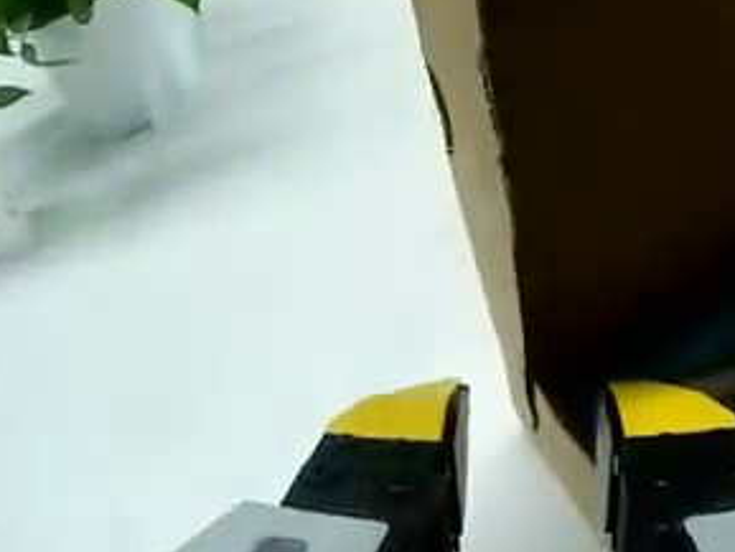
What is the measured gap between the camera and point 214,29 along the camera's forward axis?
1.749ft

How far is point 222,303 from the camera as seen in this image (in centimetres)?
30.7

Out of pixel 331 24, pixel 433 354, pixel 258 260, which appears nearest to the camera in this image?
pixel 433 354

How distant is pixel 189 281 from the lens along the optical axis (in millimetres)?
324

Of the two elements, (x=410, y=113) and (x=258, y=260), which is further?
(x=410, y=113)

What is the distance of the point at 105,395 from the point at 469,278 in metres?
0.226

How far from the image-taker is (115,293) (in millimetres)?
335

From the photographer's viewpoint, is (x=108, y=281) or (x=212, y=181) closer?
(x=108, y=281)

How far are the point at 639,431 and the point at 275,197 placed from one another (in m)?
0.294

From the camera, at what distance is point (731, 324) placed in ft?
0.584

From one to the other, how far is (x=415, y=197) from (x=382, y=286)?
0.209ft

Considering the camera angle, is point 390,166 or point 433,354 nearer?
point 433,354

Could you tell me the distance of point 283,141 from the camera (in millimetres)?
380

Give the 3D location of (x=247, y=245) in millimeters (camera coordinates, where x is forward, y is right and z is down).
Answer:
(328, -74, -16)

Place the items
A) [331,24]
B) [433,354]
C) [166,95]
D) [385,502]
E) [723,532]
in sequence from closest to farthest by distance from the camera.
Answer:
[723,532] < [385,502] < [433,354] < [166,95] < [331,24]

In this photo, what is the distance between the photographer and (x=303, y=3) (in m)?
0.515

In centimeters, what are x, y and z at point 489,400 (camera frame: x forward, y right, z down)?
(23.4, 5.1, 5.7)

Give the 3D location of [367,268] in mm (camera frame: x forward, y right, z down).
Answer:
(295, 0, -4)

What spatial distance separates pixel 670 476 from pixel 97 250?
1.265ft

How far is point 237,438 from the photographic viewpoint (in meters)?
0.257

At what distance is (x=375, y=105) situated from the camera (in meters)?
0.377

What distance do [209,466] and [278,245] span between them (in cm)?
13.7

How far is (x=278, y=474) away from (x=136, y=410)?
9.7 cm
